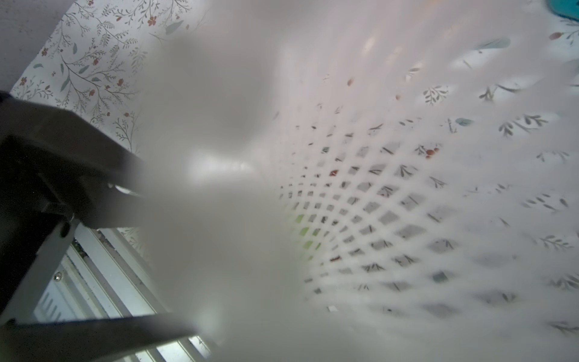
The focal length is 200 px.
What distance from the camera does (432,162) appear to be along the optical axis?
18.0 cm

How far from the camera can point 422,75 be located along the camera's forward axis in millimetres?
197

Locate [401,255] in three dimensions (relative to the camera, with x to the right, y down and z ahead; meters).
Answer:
(0.093, 0.058, 0.171)

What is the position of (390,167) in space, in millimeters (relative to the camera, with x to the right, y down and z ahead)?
(93, -12, 187)

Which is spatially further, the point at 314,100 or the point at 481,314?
the point at 314,100

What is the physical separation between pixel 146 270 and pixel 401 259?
0.263 m

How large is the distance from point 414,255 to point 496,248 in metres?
0.057

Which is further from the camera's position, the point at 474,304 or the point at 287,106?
the point at 287,106

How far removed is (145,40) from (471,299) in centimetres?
49.0

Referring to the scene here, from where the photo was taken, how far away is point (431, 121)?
18.7 cm

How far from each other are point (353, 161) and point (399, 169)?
0.133ft

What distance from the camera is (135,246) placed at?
0.237m

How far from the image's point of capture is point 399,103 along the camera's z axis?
197 mm

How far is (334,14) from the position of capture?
0.770 ft

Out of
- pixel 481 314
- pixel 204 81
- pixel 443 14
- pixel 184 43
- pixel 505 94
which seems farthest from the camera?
pixel 184 43

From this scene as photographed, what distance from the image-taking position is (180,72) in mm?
277

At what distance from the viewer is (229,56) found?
0.859ft

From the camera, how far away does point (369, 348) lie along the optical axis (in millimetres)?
162

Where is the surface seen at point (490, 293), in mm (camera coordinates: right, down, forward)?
(149, 77, 153)

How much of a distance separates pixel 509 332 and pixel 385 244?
9.3 centimetres

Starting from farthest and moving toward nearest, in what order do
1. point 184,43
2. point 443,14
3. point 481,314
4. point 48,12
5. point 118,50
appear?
1. point 48,12
2. point 118,50
3. point 184,43
4. point 443,14
5. point 481,314

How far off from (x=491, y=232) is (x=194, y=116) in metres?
0.316

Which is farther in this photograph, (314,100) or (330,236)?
(314,100)
